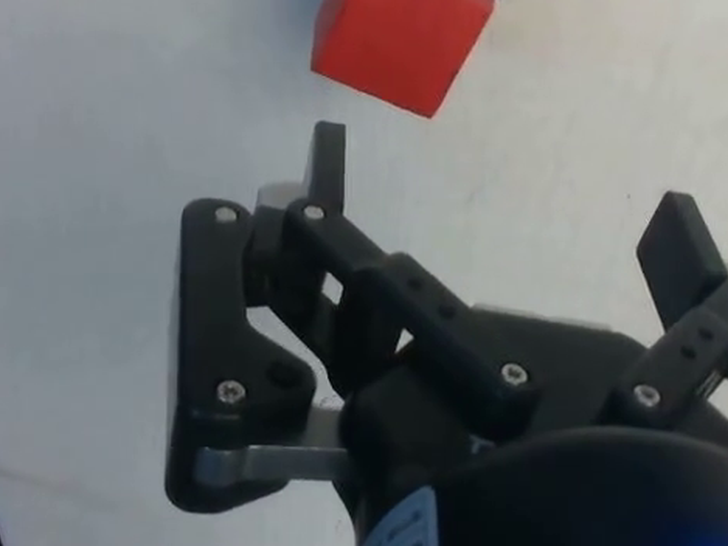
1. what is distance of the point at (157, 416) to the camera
Its depth is about 59.4 cm.
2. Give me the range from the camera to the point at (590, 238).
Looks like 51.0 cm.
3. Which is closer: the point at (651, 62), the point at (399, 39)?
The point at (399, 39) is nearer the lens.
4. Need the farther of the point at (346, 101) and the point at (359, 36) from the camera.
The point at (346, 101) is further.
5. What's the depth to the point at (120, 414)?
About 59.3 cm.
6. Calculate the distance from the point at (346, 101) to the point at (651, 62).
About 14.5 cm, straight-line.
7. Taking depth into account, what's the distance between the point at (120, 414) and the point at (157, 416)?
The distance is about 2.3 cm.
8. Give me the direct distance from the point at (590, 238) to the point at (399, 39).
Somewhere around 21.5 cm.
